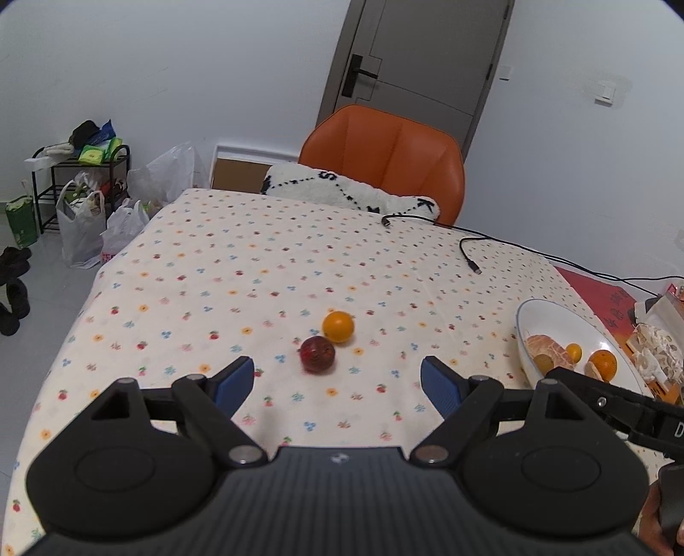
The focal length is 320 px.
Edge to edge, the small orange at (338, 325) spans 1.0 inches.
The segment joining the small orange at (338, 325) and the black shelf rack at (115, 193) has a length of 65.5 inches.
